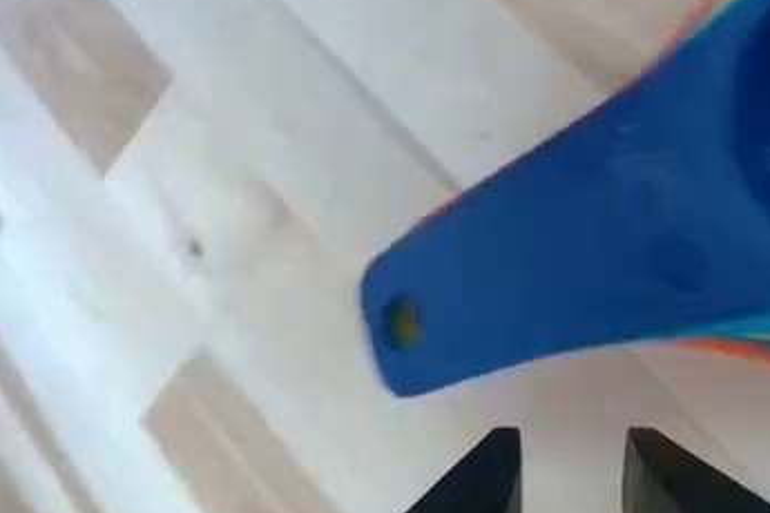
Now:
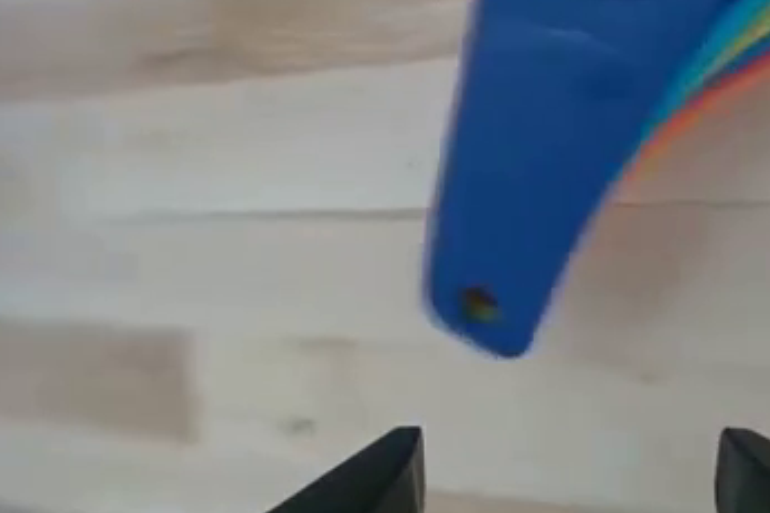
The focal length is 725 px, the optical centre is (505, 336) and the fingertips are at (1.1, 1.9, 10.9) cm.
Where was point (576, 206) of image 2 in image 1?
[567, 335]
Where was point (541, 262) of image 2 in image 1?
[491, 347]
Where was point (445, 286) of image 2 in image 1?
[384, 274]
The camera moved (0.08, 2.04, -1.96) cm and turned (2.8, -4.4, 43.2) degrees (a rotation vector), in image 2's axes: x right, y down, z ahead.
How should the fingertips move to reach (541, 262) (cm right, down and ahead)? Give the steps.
Match in image 1: (491, 347)
Lens distortion: small
Without the rotation = (491, 347) rotated by (-2.8, 4.4, -43.2) degrees = (566, 366)
Disparity in y = 366 - 262 = 104 px
Pixels from centre = 366 - 336 = 30 px
Depth = (focal length * move down - pixels from centre * move ahead) / disparity = (725 * 2.04 - 30 * (-1.96)) / 104 = (1479 - (-58.8)) / 104 = 1537.8 / 104 = 14.8 cm
Right of the camera = (x - centre x) * depth / focal length = (541 - 505) * 14.8 / 725 = 0.7 cm
Down from the camera = (y - centre y) * depth / focal length = (262 - 336) * 14.8 / 725 = -1.5 cm
From the fingertips = (right, down, depth) - fingertips = (0.7, -1.5, 14.8) - (1.1, 1.9, 10.9) = (-0.4, -3.4, 3.9) cm
Between the fingers? no
